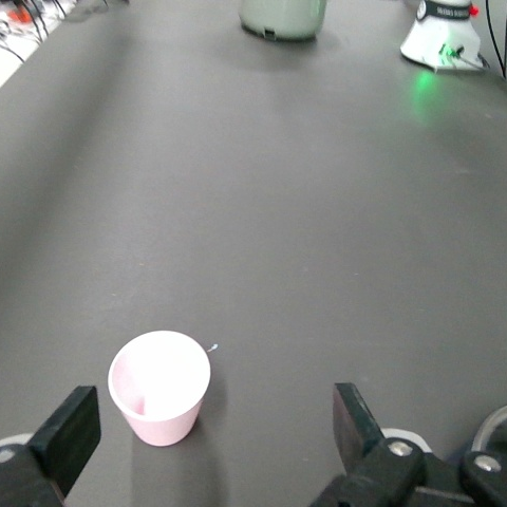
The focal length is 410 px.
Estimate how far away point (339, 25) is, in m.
1.293
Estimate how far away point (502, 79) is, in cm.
108.7
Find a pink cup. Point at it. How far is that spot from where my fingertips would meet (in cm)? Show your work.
Where the fingertips would meet: pixel (218, 412), depth: about 16.4 cm
Pink cup: pixel (160, 372), depth: about 36.5 cm
Forward = object depth - fingertip depth = 36.5 - 16.4 = 20.1 cm
Right of the fingertips: about -6.5 cm
Down from the fingertips: about 4.0 cm
Total distance = sqrt(forward^2 + right^2 + down^2) = sqrt(20.1^2 + (-6.5)^2 + 4.0^2) = 21.5 cm
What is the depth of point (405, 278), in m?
0.528
